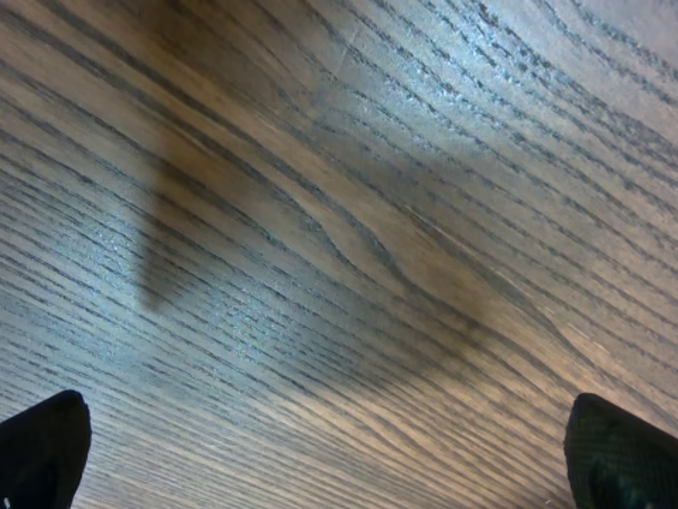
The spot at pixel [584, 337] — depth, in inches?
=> 5 in
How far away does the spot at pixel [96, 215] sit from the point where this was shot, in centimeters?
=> 10 cm
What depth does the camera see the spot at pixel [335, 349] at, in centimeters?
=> 12 cm
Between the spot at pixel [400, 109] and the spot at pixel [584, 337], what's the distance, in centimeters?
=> 8 cm
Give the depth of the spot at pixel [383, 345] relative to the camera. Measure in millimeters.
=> 123 mm
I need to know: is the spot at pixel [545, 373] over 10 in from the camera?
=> no
